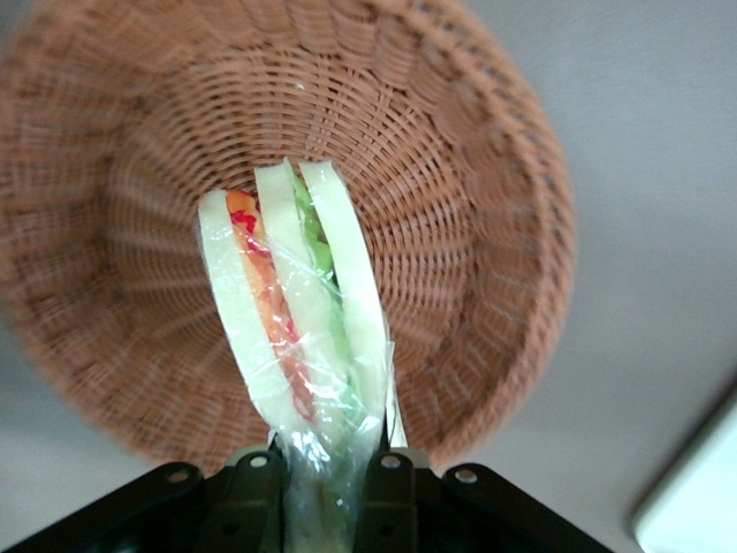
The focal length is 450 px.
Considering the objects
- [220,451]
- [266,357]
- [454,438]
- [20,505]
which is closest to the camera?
[266,357]

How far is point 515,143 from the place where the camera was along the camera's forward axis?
7.33 inches

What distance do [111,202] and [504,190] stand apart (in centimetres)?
21.7

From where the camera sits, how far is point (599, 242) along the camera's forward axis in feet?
0.852

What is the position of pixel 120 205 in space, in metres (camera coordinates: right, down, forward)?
(-0.144, -0.044, 0.254)

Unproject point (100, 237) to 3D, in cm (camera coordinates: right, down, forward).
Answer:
(-16.1, -2.6, 26.3)

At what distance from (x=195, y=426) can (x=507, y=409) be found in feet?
0.638

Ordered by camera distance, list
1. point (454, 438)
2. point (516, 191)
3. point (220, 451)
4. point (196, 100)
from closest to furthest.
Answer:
point (516, 191)
point (196, 100)
point (454, 438)
point (220, 451)

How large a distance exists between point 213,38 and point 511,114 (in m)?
0.144

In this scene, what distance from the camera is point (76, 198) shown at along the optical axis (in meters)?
0.246

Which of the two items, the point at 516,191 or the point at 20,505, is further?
the point at 20,505

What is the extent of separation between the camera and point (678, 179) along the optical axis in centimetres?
24.3

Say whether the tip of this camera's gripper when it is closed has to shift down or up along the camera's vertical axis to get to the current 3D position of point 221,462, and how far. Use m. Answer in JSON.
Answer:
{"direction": "down", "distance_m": 0.061}

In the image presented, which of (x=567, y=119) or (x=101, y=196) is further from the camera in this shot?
(x=101, y=196)

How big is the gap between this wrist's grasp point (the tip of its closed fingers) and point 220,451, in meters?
0.159

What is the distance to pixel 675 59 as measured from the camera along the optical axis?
221 millimetres

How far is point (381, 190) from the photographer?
0.238 meters

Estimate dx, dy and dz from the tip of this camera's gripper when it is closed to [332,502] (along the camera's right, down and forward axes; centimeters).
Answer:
(0.1, 0.9, -4.0)

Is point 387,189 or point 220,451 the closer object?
point 387,189

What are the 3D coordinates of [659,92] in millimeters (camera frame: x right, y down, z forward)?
(147, -97, 227)

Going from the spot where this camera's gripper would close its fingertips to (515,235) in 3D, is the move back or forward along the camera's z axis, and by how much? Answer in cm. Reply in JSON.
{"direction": "forward", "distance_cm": 5.6}

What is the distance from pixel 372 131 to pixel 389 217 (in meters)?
0.045

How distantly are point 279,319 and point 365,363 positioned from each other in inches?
1.14

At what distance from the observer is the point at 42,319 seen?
0.812 ft

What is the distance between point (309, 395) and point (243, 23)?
0.574ft

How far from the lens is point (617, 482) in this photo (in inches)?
13.11

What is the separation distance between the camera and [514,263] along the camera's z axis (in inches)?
8.90
